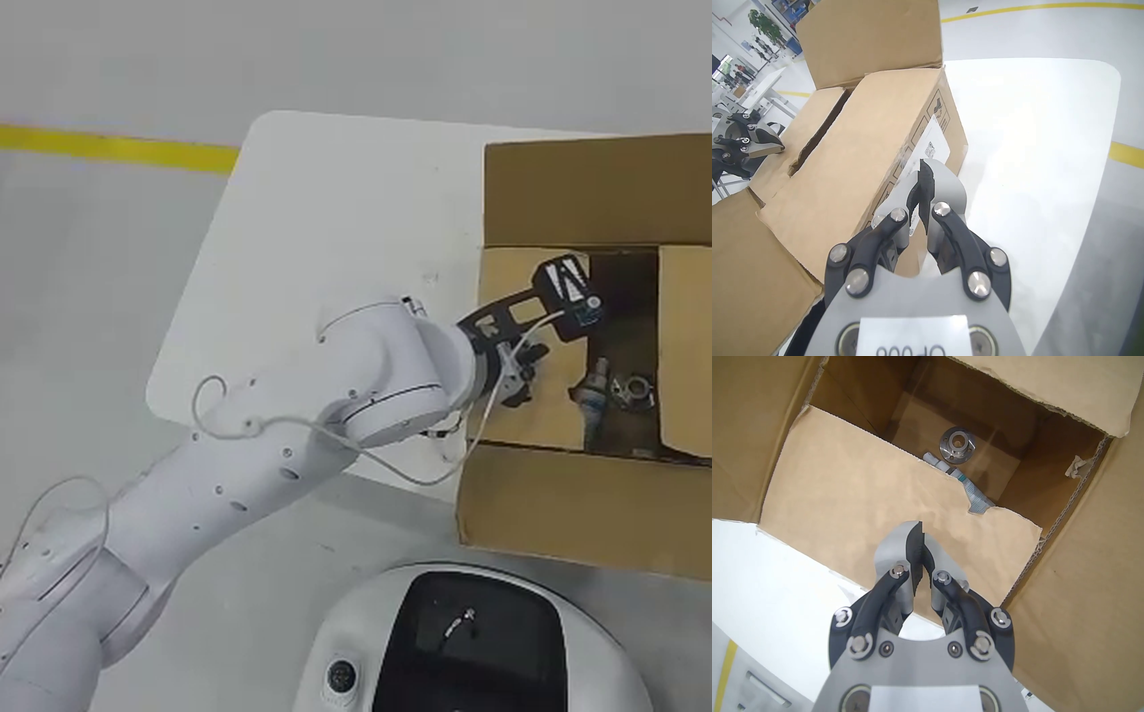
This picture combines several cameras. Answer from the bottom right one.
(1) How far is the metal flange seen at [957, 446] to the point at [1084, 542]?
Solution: Taking depth into account, the metal flange seen at [957, 446] and the point at [1084, 542] are 21.3 cm apart.
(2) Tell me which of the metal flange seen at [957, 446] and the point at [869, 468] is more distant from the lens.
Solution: In terms of distance to the camera, between the metal flange seen at [957, 446] and the point at [869, 468] the larger belongs to the metal flange seen at [957, 446].
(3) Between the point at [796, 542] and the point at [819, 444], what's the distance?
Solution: As the crow flies, the point at [796, 542] to the point at [819, 444] is 8.8 cm.
